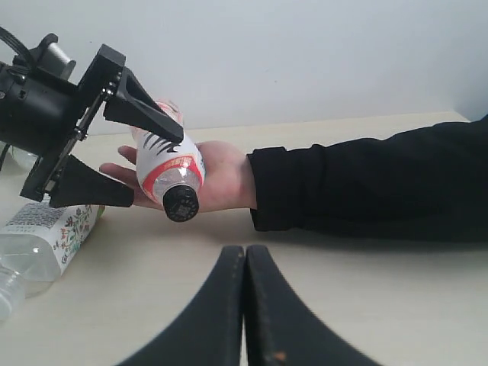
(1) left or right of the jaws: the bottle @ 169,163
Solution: Left, that's it.
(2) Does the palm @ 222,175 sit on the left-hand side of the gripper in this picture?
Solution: yes
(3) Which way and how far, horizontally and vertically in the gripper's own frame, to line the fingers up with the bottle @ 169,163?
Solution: It's 5.7 cm to the left and 3.2 cm down in the gripper's frame.
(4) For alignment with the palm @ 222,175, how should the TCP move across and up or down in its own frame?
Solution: Aligning the claw with the palm @ 222,175 in the gripper frame takes 1.7 cm to the left and 6.6 cm down.
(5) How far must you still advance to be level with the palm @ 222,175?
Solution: 24.7 cm in the pointing direction.
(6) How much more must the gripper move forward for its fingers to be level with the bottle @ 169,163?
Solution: 19.0 cm or so.
